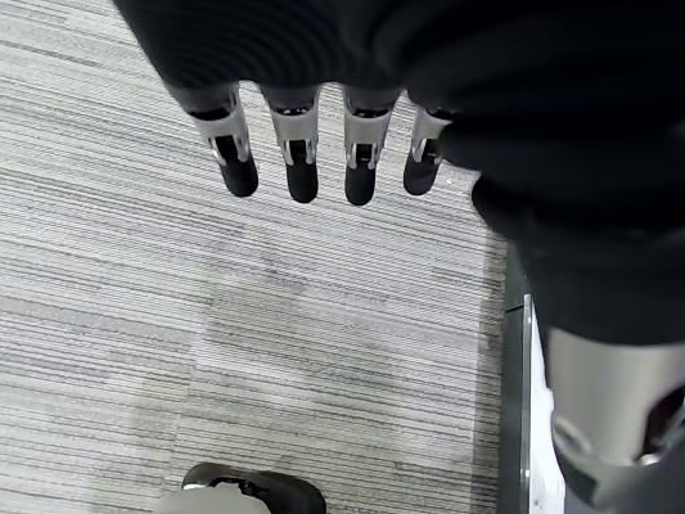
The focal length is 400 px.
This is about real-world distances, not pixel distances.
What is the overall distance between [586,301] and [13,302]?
71.1cm

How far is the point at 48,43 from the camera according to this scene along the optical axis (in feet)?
2.315

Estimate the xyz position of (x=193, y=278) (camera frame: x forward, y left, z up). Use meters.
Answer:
(0.617, 0.225, -0.033)

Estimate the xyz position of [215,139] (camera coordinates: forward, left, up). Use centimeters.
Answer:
(16.0, 4.9, 4.5)

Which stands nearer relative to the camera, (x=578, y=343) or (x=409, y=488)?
(x=578, y=343)

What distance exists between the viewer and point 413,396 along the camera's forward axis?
611 millimetres

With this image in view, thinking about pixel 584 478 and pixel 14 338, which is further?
pixel 14 338

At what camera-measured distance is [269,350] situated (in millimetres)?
601

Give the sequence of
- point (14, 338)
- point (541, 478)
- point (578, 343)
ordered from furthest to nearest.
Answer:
point (14, 338) → point (541, 478) → point (578, 343)

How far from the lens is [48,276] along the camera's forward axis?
0.587 m

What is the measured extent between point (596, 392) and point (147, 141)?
29.19 inches

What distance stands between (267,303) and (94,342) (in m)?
0.239

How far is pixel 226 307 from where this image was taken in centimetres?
61.1

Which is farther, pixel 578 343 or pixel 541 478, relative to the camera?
pixel 541 478

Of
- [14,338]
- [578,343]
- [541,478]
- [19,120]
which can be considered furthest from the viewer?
[19,120]

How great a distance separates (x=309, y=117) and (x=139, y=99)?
2.158ft

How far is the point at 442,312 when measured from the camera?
26.05 inches

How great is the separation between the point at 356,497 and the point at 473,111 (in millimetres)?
618

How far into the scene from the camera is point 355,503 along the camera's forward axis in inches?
21.66

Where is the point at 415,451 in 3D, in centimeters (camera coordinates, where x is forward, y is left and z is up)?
(58.4, -11.0, -29.4)

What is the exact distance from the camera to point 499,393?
63.2cm

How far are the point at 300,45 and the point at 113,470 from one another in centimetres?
62.6

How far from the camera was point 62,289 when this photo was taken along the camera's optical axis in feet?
1.917
